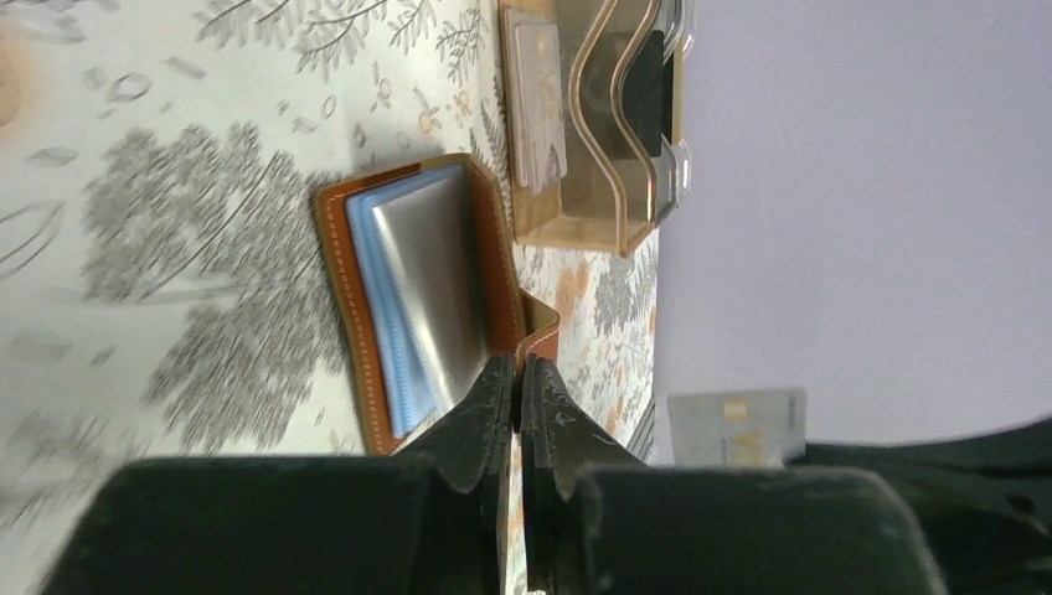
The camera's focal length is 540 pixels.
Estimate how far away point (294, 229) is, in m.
0.159
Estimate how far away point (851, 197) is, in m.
0.637
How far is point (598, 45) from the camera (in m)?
0.314
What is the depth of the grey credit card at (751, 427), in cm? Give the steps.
Physical size ≈ 5.4 cm
Edge pixels: (670, 427), (804, 427)
Size in pixels = 804 - 670 = 134 px
Distance = focal length * physical size / size in pixels = 540 * 5.4 / 134 = 21.8 cm
